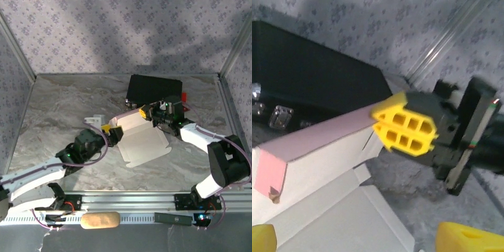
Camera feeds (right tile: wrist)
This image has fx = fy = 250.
Q1. The thin pink-card paper box located at (336, 213): nearer than 16 cm to the end effector's fingertips? (yes/no)
A1. No.

